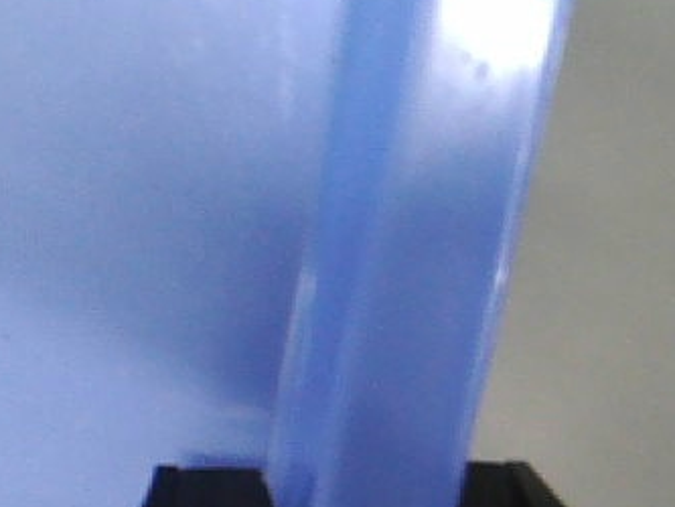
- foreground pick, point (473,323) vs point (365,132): point (473,323)
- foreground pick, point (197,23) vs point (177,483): point (177,483)
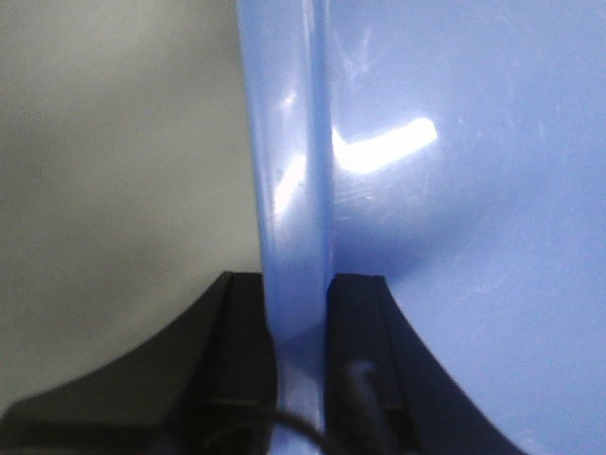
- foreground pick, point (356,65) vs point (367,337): point (367,337)
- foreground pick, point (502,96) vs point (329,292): point (329,292)
